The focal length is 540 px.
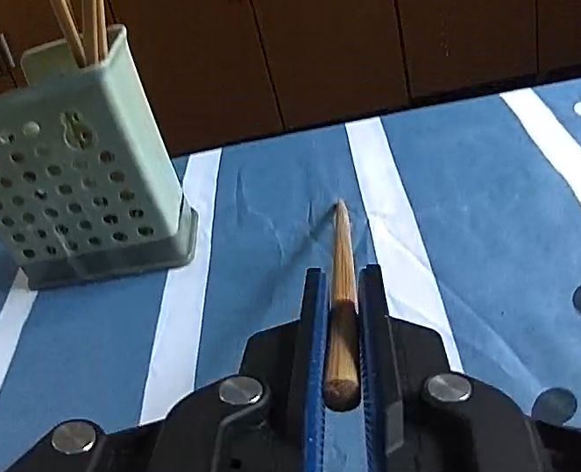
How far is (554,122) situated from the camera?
364 millimetres

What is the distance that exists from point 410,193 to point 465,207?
3.9cm

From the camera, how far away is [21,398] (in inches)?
11.04

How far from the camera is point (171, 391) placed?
0.878ft

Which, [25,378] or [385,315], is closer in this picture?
[385,315]

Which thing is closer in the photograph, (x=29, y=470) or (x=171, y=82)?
(x=29, y=470)

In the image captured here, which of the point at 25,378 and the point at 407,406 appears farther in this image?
the point at 25,378

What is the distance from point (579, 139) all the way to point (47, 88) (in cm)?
34.3

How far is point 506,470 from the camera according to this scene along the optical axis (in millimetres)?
64

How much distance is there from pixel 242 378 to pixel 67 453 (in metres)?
0.031

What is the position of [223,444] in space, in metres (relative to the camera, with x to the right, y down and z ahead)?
(-0.010, 0.030, 0.074)

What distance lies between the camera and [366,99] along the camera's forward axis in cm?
150.9

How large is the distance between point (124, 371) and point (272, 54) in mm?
1257

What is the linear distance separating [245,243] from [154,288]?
65 mm

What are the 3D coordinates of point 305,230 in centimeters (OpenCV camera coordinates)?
(0.9, -0.3, 34.0)

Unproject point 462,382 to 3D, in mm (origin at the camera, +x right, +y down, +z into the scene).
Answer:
(27, 24, 82)

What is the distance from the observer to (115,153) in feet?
0.932

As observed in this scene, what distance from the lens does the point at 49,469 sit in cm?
6.7

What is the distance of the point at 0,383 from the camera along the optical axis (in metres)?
0.292

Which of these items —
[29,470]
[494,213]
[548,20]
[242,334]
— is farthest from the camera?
[548,20]

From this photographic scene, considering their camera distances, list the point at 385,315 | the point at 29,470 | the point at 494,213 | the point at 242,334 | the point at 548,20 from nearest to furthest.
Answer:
the point at 29,470 → the point at 385,315 → the point at 242,334 → the point at 494,213 → the point at 548,20

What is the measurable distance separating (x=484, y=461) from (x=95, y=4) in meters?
0.239

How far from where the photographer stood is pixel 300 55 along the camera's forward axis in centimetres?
141.4
